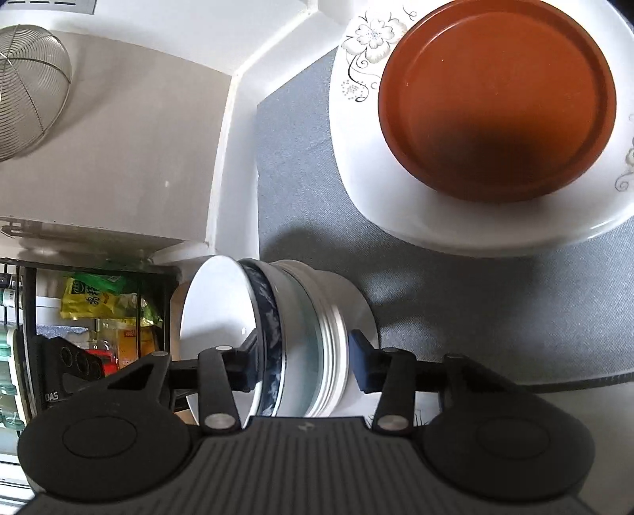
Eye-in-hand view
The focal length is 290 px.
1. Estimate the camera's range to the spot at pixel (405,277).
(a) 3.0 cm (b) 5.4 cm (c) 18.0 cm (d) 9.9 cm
c
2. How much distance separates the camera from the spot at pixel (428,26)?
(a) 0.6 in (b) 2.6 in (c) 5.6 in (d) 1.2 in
c
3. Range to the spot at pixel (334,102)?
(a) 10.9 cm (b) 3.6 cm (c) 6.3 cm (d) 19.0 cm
d
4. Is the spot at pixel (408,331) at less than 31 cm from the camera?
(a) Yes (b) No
a
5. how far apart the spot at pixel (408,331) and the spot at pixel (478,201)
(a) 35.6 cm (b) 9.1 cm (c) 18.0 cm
b
